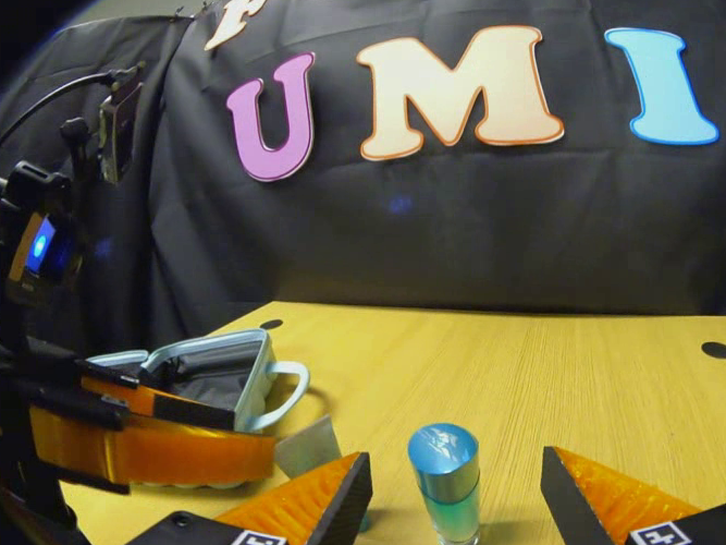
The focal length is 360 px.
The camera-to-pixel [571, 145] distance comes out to 46.9 cm.
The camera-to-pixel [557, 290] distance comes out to 55.4 cm.
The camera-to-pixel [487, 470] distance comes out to 26.6 cm.
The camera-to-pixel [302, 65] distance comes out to 63.4 cm.
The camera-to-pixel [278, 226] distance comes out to 81.6 cm.
